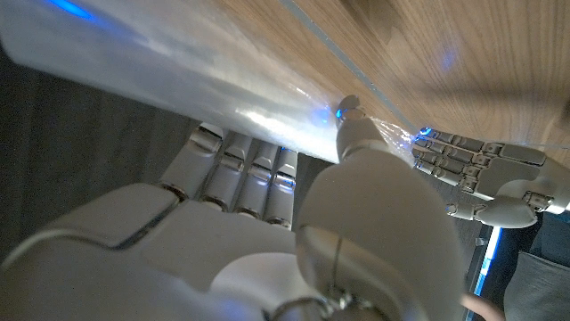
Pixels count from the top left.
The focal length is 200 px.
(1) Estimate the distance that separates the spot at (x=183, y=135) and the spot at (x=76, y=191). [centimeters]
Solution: 26.8 centimeters
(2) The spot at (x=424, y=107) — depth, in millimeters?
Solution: 447 millimeters
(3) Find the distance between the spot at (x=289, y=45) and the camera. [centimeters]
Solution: 37.3 centimeters
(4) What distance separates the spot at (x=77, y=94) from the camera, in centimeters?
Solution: 43.0 centimeters
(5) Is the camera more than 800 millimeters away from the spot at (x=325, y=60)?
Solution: no
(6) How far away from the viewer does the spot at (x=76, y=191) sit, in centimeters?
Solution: 47.3 centimeters
